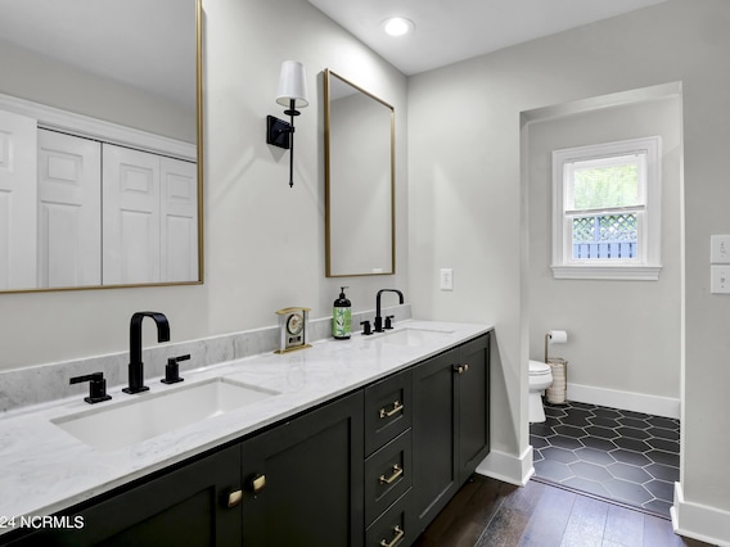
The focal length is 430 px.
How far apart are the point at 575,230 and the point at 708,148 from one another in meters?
1.75

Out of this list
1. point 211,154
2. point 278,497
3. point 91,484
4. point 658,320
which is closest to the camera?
point 91,484

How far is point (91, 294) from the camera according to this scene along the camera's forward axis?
1285 mm

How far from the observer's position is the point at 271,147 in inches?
72.0

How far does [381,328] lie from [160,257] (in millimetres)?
1208

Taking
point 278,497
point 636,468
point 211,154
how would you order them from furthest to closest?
point 636,468 > point 211,154 > point 278,497

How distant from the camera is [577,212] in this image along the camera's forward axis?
349cm

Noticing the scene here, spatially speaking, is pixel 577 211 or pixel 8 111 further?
pixel 577 211

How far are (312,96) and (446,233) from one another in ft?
3.61

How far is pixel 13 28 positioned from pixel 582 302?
3674mm

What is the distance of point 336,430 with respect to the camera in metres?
1.26

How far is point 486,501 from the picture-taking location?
215 cm

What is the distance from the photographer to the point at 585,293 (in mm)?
3447

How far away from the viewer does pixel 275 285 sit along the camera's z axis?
185 centimetres

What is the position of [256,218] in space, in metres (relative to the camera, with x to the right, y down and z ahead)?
(-0.44, -0.22, 1.77)

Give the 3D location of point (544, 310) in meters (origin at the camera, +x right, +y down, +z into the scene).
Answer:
(1.56, 0.32, 3.64)

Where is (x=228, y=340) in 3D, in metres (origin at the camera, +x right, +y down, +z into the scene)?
(-0.51, 0.25, 1.62)

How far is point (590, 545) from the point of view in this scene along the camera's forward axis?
1.78 metres

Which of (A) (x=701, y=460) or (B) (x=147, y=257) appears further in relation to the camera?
(A) (x=701, y=460)

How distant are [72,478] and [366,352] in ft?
3.72

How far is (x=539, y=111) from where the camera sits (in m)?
2.30

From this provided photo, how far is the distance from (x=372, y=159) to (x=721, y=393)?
200 centimetres

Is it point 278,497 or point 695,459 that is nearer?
point 278,497
